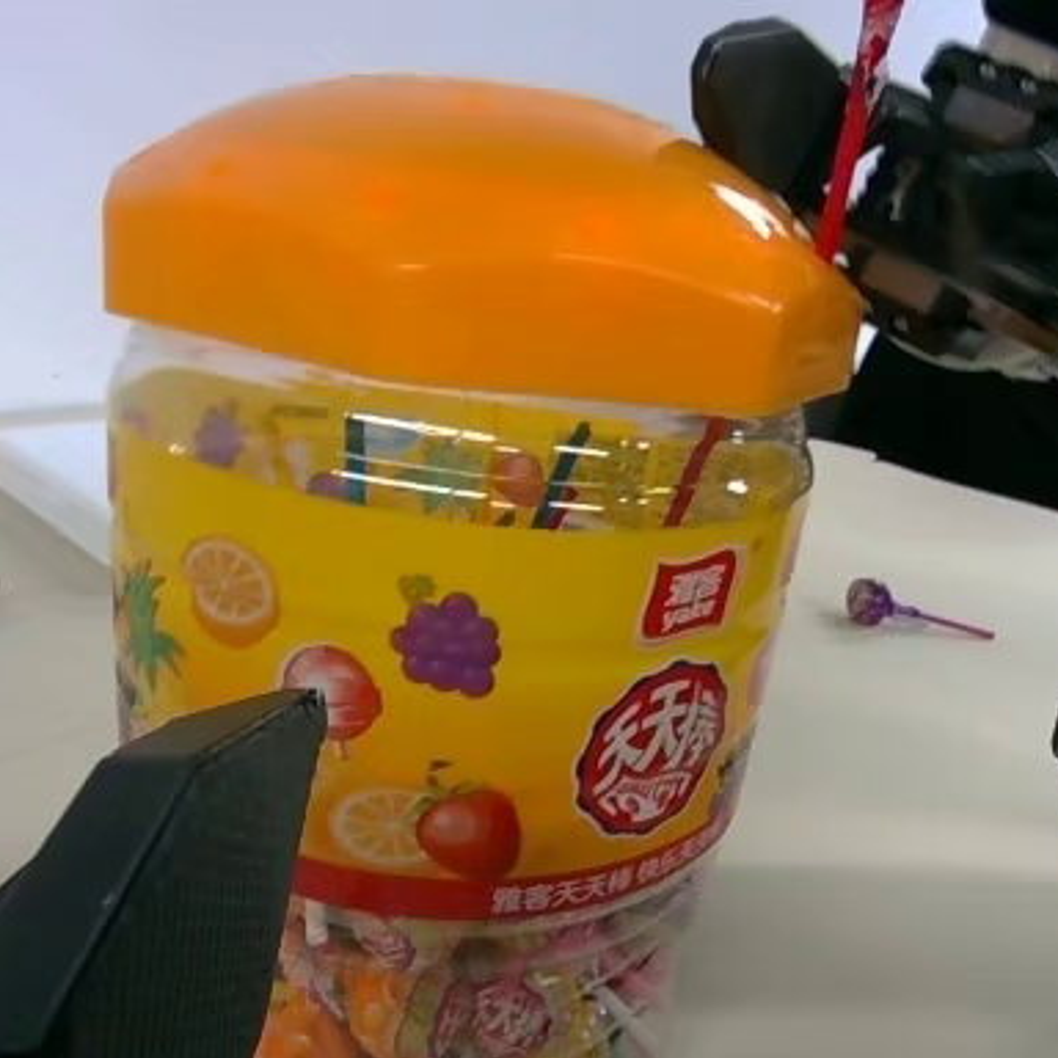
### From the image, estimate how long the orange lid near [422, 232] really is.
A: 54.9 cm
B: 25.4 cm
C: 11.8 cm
C

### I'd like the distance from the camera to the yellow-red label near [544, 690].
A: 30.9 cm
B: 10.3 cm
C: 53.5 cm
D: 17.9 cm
D

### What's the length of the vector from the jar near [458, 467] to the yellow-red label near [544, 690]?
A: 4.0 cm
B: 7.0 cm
A

